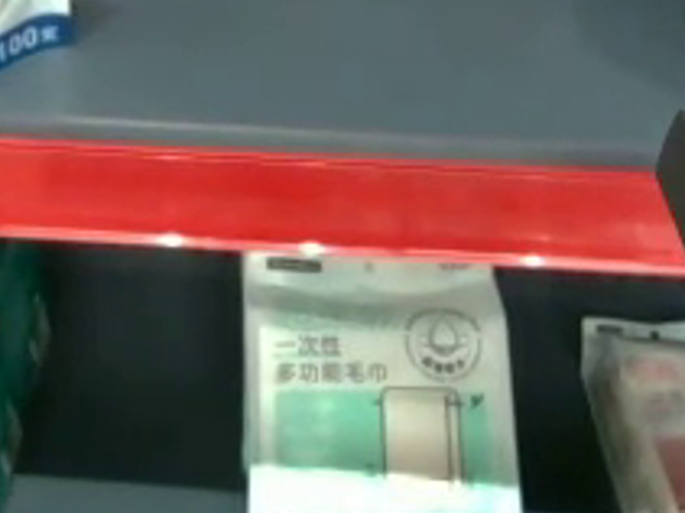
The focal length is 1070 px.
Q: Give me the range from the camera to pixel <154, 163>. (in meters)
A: 0.392 m
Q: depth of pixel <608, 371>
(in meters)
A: 0.810 m
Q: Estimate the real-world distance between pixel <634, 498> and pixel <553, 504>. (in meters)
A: 0.051 m
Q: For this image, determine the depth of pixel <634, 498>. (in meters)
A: 0.755 m
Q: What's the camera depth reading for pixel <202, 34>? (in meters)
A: 0.443 m
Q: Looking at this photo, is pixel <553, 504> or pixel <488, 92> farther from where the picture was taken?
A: Pixel <553, 504>
